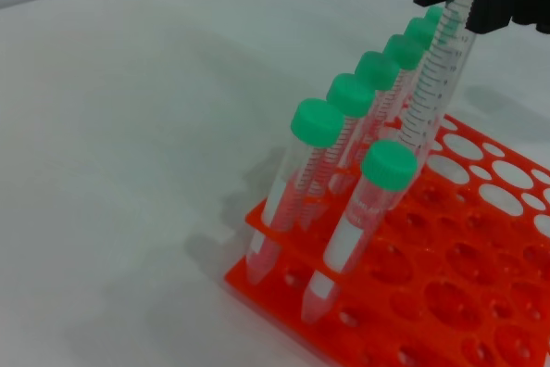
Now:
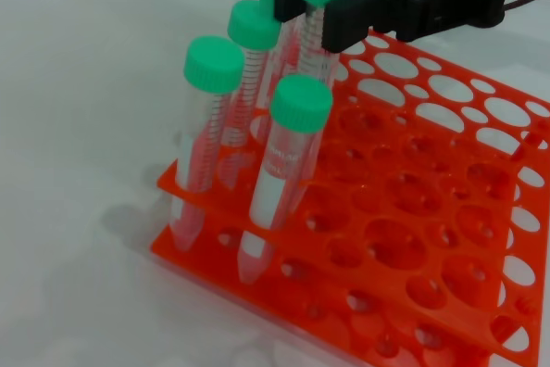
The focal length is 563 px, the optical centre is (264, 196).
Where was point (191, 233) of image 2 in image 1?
[264, 268]
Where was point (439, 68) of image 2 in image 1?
[502, 154]
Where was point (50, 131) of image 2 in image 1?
[147, 162]
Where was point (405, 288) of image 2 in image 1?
[459, 347]
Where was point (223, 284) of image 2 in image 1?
[286, 319]
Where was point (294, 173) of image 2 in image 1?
[372, 226]
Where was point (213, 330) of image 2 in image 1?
[272, 360]
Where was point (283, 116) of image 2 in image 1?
[373, 173]
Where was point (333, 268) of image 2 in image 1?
[395, 317]
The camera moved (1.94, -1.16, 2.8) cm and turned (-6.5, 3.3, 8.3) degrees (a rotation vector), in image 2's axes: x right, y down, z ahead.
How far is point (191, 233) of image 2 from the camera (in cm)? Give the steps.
Match in image 1: (264, 268)
Lens distortion: small
Without the rotation = (264, 268) rotated by (6.5, -3.3, -8.3) degrees = (237, 206)
Parallax in x = 237 - 191 = 46 px
Pixels from centre = 237 - 264 = -27 px
Depth = (focal length × move right - pixels from centre × move ahead) / parallax = (563 × 1.94 - (-27) × 2.8) / 46 = (1092.22 - (-75.6)) / 46 = 1167.82 / 46 = 25.4 cm
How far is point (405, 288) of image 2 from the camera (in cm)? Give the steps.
Match in image 1: (459, 347)
Lens distortion: small
Without the rotation = (459, 347) rotated by (6.5, -3.3, -8.3) degrees = (434, 252)
Parallax in y = 252 - 288 = -36 px
Pixels from centre = 252 - 196 = 56 px
Depth = (focal length × move down - pixels from centre × move ahead) / parallax = (563 × (-1.16) - 56 × 2.8) / (-36) = (-653.08 - 156.8) / (-36) = -809.88 / (-36) = 22.5 cm
